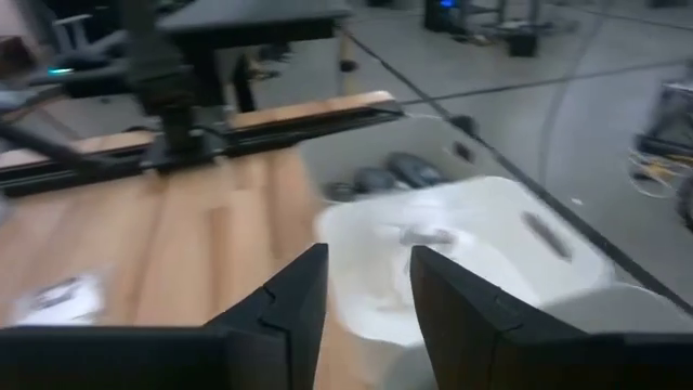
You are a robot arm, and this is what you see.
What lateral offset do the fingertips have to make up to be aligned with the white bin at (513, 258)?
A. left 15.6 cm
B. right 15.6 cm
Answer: B
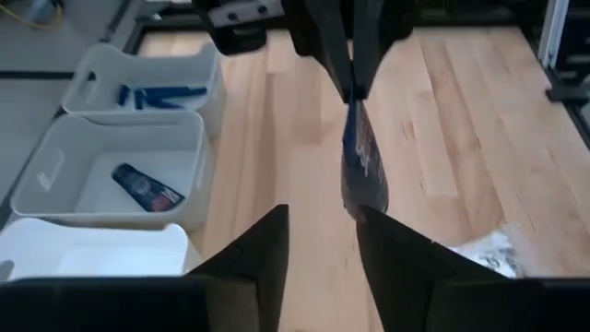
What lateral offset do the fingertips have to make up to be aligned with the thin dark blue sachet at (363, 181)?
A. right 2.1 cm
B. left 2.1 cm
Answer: A
